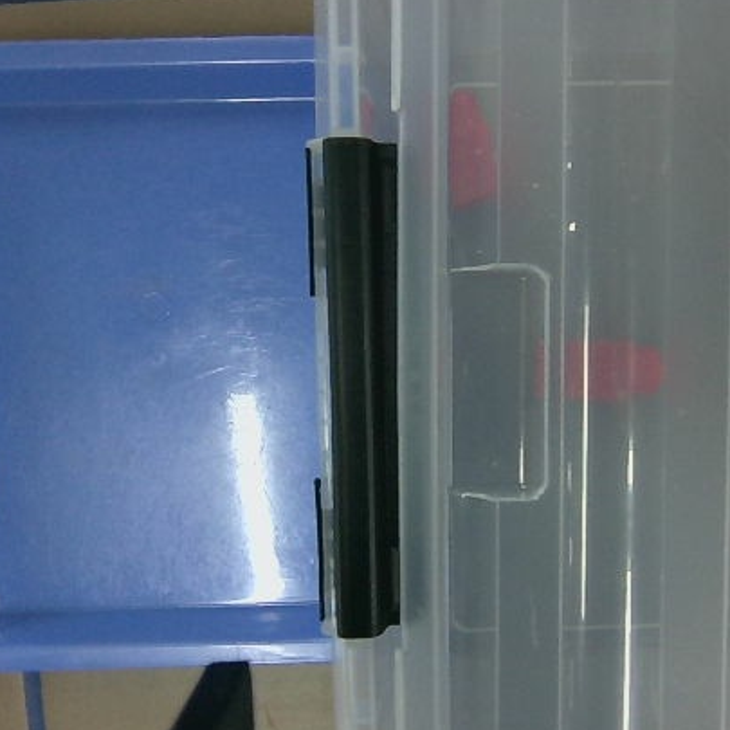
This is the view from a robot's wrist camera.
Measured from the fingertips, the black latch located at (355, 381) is 153 mm away.
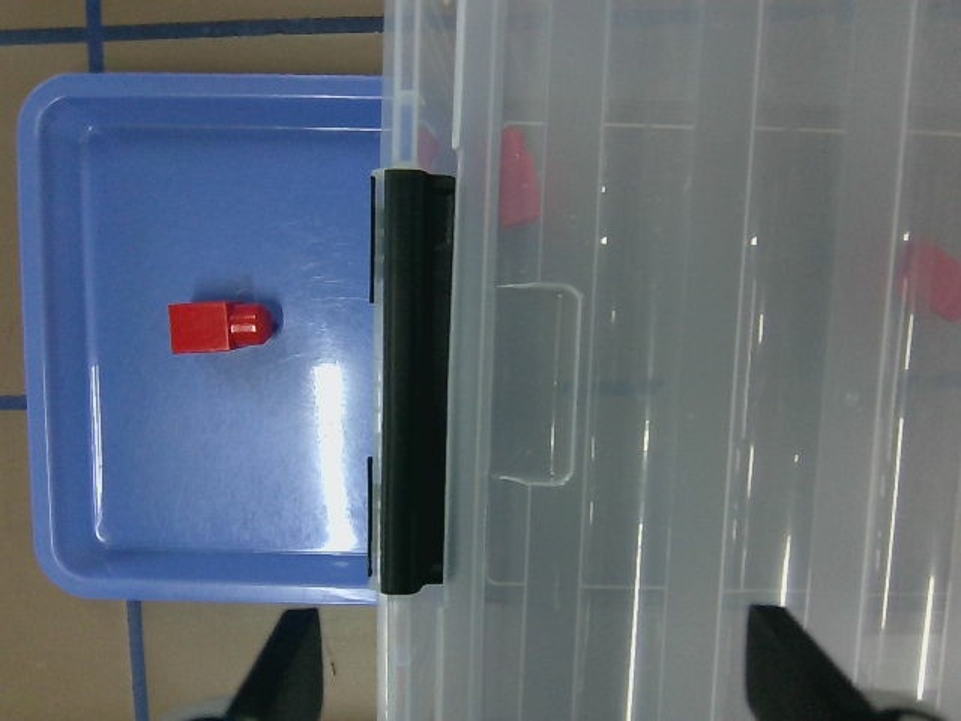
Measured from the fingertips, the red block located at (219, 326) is 335 mm away.
